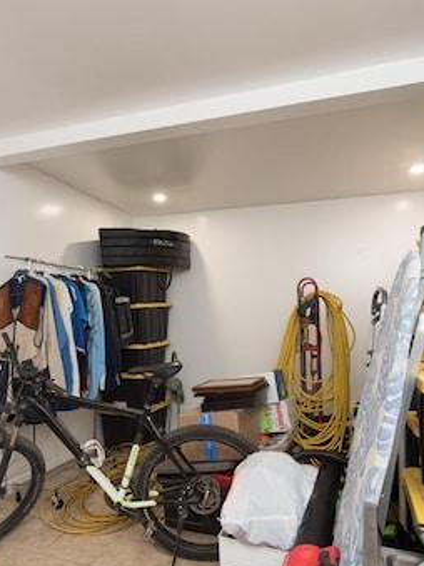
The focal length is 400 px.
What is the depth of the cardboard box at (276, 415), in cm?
291.4
